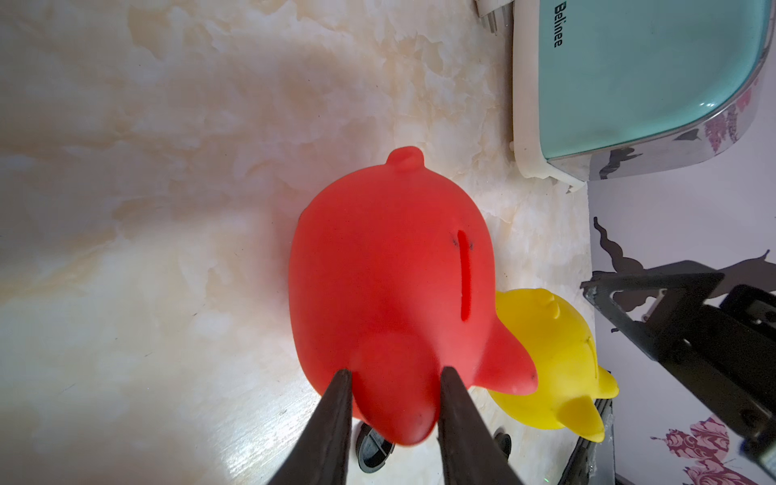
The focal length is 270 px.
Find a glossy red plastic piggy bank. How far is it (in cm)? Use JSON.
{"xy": [390, 273], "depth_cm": 9.2}
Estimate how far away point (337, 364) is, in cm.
9.7
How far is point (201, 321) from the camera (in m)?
0.138
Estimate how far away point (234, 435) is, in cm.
14.8
